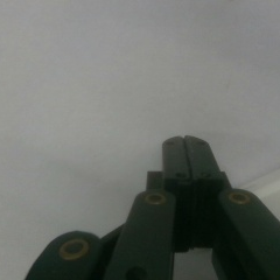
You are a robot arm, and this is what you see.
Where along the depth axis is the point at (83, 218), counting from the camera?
I'd say 4.9 in.
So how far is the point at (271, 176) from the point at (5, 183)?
4.9 in or so.
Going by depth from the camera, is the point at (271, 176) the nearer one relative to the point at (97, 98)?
yep
